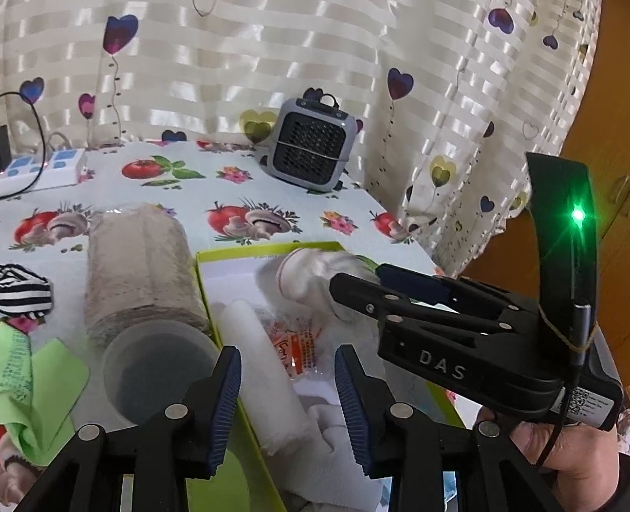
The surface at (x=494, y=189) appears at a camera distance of 75 cm.
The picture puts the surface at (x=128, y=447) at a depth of 6 cm.
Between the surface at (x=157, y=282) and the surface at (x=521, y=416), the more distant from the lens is the surface at (x=157, y=282).
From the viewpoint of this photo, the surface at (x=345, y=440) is 14 cm away.
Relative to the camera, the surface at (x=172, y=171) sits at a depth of 40 cm.
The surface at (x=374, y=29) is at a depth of 44 cm.
